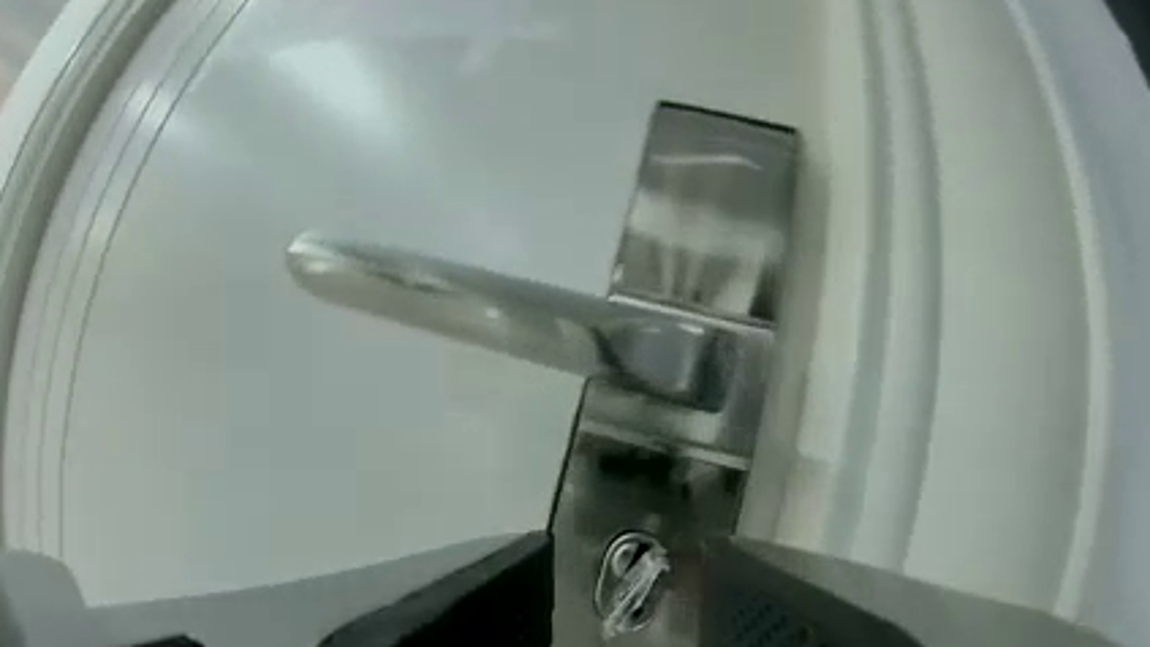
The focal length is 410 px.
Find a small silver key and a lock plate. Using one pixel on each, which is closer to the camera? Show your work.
Small silver key: at (632, 574), depth ~ 13.3 cm
Lock plate: at (689, 254), depth ~ 16.2 cm
Depths: 13.3 < 16.2
Answer: small silver key
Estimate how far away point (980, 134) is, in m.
0.13
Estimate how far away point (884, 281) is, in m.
0.13
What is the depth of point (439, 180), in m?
0.18
